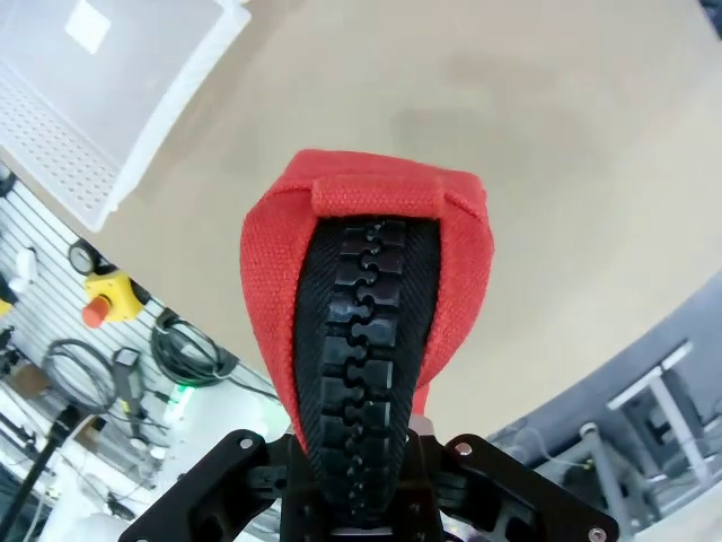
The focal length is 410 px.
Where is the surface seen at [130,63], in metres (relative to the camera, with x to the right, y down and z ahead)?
(-0.200, -0.185, 0.280)

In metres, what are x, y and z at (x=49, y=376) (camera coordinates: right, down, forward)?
(-0.711, 0.223, 0.722)

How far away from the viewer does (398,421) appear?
2.89 inches

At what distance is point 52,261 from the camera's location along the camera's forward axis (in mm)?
568

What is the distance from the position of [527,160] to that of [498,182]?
0.031 m

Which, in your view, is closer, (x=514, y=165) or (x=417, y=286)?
(x=417, y=286)

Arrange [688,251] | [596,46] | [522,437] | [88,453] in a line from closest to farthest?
[596,46] < [688,251] < [88,453] < [522,437]

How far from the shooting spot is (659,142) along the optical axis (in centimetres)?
28.1

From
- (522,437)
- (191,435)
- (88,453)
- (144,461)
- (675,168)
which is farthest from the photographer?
(522,437)

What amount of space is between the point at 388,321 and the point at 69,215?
1.440 ft

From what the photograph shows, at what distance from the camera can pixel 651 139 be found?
281 mm

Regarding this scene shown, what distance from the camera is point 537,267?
1.179 ft

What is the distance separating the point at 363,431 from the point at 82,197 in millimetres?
334

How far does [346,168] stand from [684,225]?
0.391 metres

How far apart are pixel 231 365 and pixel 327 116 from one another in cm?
42.6

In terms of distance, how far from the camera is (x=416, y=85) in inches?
11.22

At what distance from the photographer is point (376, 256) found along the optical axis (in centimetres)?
7.8

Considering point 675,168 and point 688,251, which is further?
point 688,251

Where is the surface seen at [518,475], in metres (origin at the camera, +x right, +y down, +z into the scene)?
(0.039, 0.048, 0.088)

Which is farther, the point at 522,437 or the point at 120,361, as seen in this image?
the point at 522,437

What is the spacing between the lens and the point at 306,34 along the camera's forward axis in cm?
26.9

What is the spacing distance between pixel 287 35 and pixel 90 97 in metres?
0.198

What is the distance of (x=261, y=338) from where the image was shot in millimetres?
84
